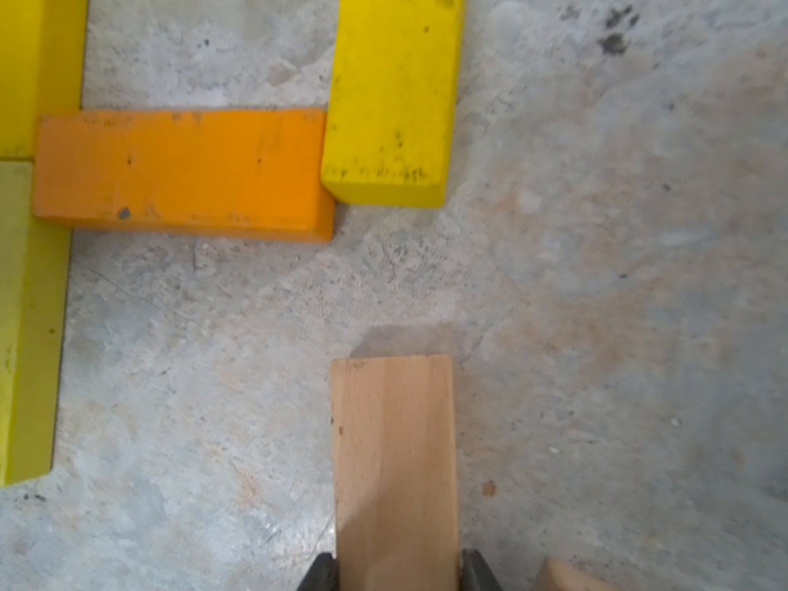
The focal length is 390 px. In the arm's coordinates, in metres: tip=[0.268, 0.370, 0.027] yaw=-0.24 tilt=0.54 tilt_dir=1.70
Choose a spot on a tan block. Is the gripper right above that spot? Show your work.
Tan block: at (394, 458)
Spot straight below the gripper: (395, 568)
Error right in the picture ~ 0.000 m
Error up in the picture ~ 0.026 m
Picture right, in the arm's axes = (cos(yaw), sin(yaw)) = (cos(-0.24), sin(-0.24)) = (0.971, -0.238)
Picture up, in the arm's axes = (-sin(yaw), cos(yaw)) = (0.238, 0.971)
Move = error right * picture right + error up * picture up = 0.000 * (0.971, -0.238) + 0.026 * (0.238, 0.971) = (0.006, 0.025) m
New position = tip + move = (0.268, 0.370) + (0.006, 0.025) = (0.274, 0.395) m
Distance to move = sqrt(0.006**2 + 0.025**2) = 0.026 m
Lined up (within 0.02 m)? 0.026 >= 0.02, so no
